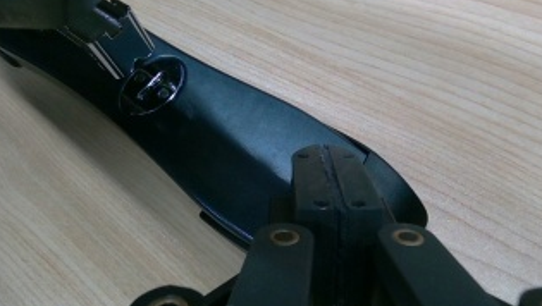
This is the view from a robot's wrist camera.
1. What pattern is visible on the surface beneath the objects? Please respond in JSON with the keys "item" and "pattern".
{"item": "supporting surface", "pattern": "wood grain"}
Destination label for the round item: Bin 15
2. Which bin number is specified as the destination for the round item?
Bin 15
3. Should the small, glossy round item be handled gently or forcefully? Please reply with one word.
Gently
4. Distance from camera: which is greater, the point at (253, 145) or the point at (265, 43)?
The point at (265, 43).
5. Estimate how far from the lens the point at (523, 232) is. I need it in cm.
11.2cm.
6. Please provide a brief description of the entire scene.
A long, dark object with rounded edges lies diagonally on a pale surface, with a small, glossy round item resting on it. Black gripper jaws rise from the bottom of the view, while another mechanical tool reaches in from the upper left.
